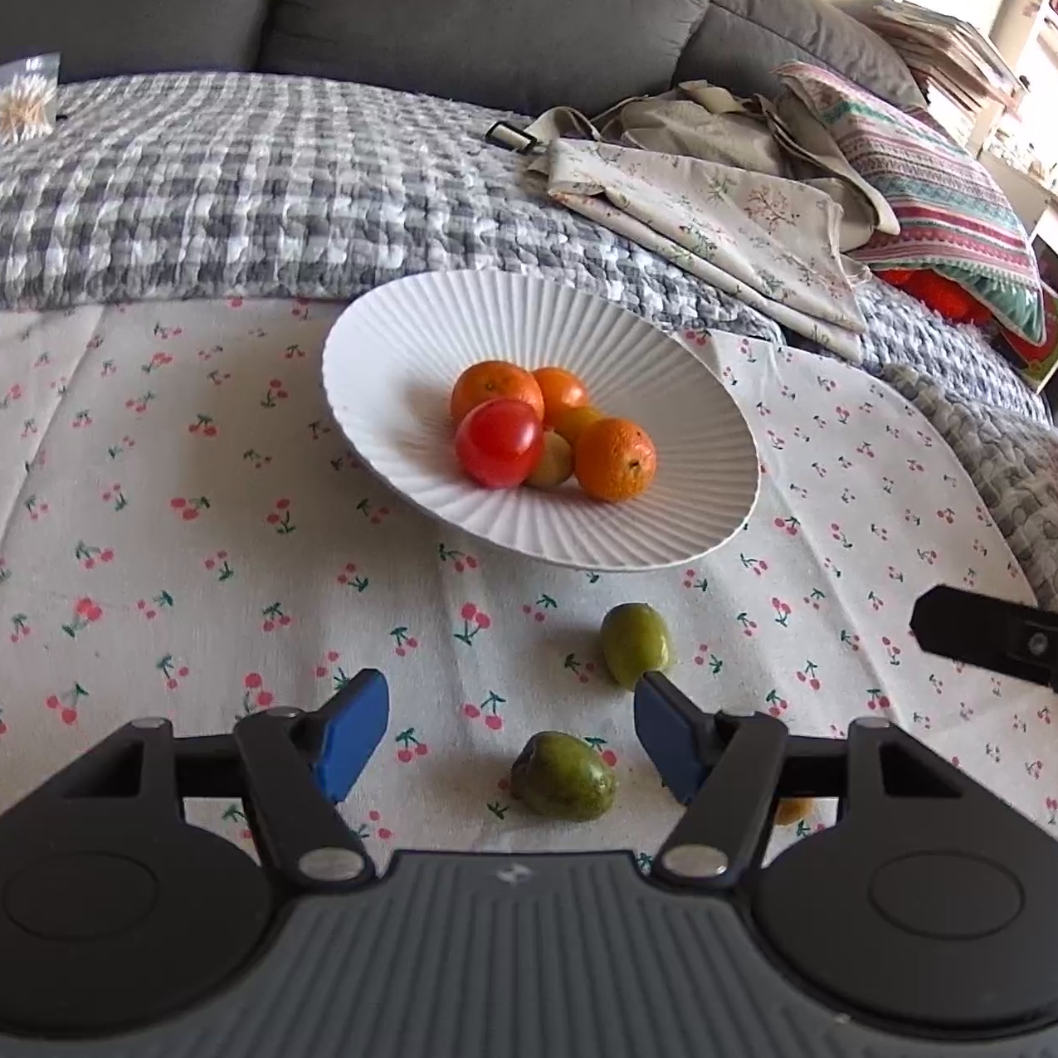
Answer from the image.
Operator: Horizontally in the photo, is the path from the orange at pixel (614, 453) to the cherry-print cloth at pixel (116, 513) to the right or to the left?
Robot: left
Operator: Is the orange at pixel (614, 453) too wide for gripper fingers that max out at 0.77 inches?
Robot: yes
Operator: Is the white ribbed bowl at pixel (397, 352) on the right-hand or left-hand side of the cherry-print cloth at pixel (116, 513) in this picture?
Robot: right
Operator: In this image, would the greenish fruit at pixel (559, 775) be right or left of the white ribbed bowl at pixel (397, 352)?
Robot: right
